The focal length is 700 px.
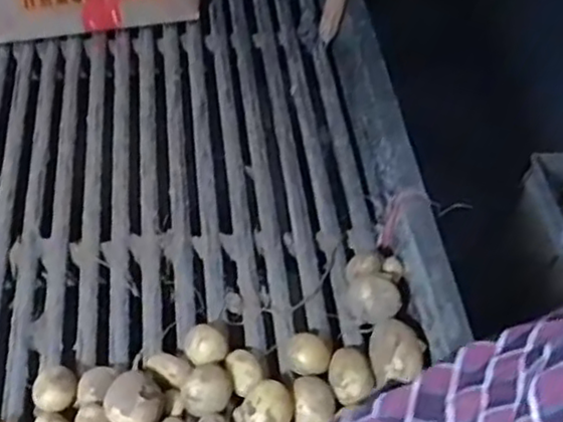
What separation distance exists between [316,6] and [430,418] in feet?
2.41

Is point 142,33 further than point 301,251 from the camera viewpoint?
Yes

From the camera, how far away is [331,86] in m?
0.87

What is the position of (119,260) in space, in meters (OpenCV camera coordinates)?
(-0.161, 0.049, 0.676)

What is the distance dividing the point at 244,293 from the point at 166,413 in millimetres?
150

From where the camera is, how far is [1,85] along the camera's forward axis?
825mm

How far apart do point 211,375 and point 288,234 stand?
0.663 ft

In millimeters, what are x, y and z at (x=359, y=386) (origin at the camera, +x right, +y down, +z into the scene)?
(63, 145, 575)

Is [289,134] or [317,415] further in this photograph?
[289,134]

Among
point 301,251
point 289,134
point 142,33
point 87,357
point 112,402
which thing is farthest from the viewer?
point 142,33

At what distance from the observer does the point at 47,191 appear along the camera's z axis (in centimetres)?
71.4

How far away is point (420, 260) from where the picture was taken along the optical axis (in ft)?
2.13

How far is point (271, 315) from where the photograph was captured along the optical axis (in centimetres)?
64.1

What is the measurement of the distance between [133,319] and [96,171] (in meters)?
0.19

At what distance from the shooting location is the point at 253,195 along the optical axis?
74.8 cm

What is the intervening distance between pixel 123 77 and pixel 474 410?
68.1 centimetres

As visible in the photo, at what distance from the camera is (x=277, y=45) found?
3.013ft

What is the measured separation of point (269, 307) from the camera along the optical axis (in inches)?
25.60

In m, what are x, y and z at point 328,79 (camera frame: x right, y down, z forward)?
(0.051, -0.154, 0.878)

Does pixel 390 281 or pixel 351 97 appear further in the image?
pixel 351 97

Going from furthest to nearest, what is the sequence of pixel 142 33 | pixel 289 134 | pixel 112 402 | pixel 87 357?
pixel 142 33 → pixel 289 134 → pixel 87 357 → pixel 112 402

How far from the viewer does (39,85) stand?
841mm

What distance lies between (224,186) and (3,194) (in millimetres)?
236
